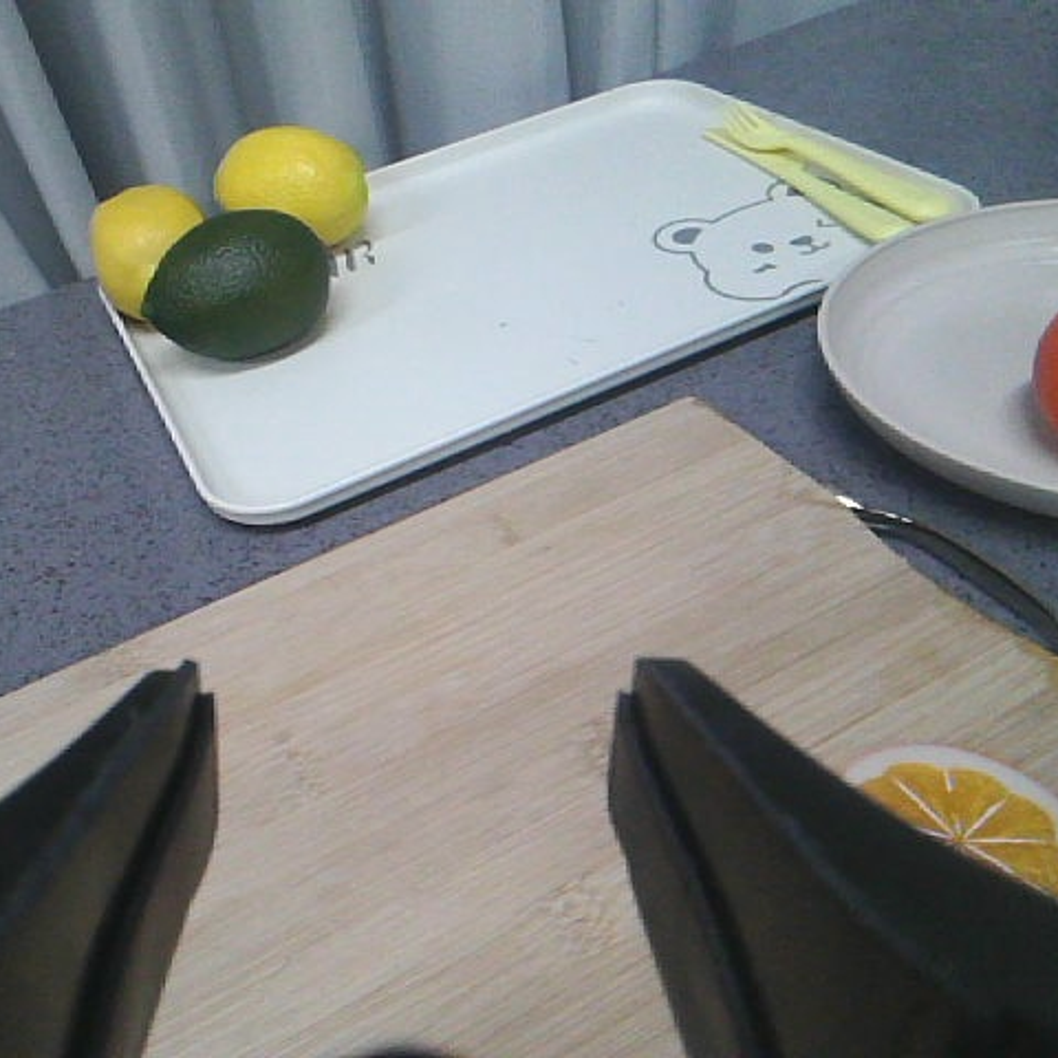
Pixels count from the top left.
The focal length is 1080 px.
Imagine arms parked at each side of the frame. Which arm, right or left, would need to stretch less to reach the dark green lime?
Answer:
left
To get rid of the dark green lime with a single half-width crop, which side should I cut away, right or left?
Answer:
left
